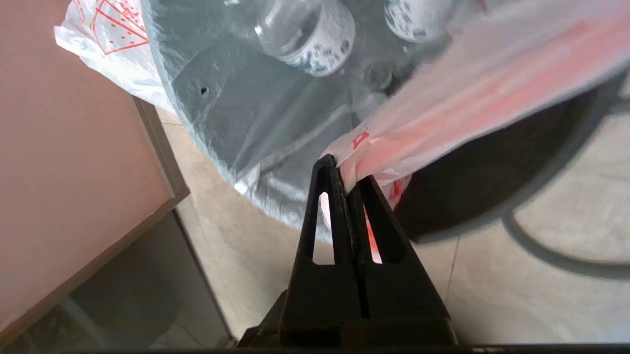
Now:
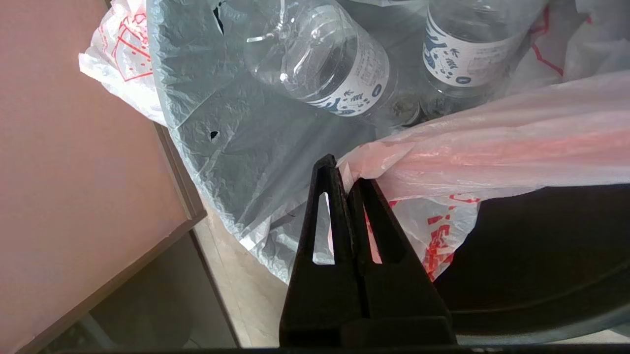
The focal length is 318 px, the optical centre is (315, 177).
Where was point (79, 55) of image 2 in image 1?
[55, 28]
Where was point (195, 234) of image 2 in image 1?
[178, 213]
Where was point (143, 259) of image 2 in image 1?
[129, 236]
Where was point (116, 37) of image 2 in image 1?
[94, 9]
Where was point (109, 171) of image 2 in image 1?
[91, 147]
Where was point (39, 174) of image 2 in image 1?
[20, 148]
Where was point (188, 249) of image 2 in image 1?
[171, 229]
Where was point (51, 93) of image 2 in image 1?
[28, 66]
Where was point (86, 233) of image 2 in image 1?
[71, 209]
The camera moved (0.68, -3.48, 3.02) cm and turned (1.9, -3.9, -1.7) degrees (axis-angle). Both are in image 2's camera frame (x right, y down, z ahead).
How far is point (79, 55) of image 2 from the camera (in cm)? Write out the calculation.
In image 1: (55, 28)
Lens distortion: small
Corrected for the turn = (55, 28) rotated by (-1.9, 3.9, 1.7) degrees = (97, 41)
Disparity in x = 97 − 79 = 18 px
Pixels from centre = 97 − 315 = -218 px
Depth = (focal length × move right − pixels from centre × move ahead) ÷ disparity = (318 × 0.68 − (-218) × 3.02) ÷ 18 = (216.24 − (-658.36)) ÷ 18 = 874.6 ÷ 18 = 48.6 cm
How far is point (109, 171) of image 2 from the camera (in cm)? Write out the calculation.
In image 1: (91, 147)
Lens distortion: small
Corrected for the turn = (91, 147) rotated by (-1.9, 3.9, 1.7) degrees = (123, 153)
Disparity in y = 153 − 171 = -18 px
Pixels from centre = 153 − 177 = -24 px
Depth = (focal length × move down − pixels from centre × move ahead) ÷ disparity = (318 × (-3.48) − (-24) × 3.02) ÷ (-18) = (-1106.64 − (-72.48)) ÷ (-18) = -1034.16 ÷ (-18) = 57.5 cm
